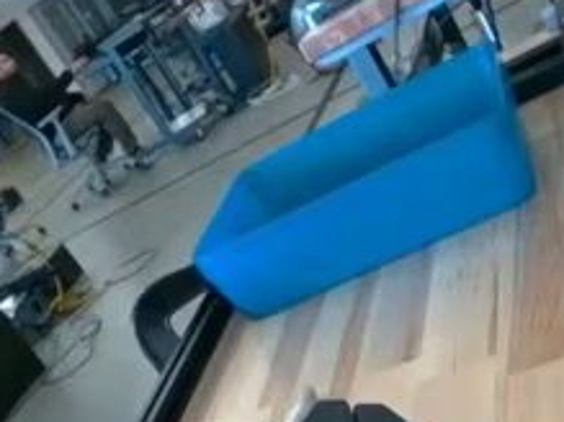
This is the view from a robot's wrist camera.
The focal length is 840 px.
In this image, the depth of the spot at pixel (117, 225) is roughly 4.993 metres.
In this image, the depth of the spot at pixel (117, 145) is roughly 5.465 metres.
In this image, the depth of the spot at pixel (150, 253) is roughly 4.319 metres.
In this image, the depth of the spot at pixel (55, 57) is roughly 5.242 metres.
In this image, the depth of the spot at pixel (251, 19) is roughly 5.313 metres.
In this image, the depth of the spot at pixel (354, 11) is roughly 1.935 metres.
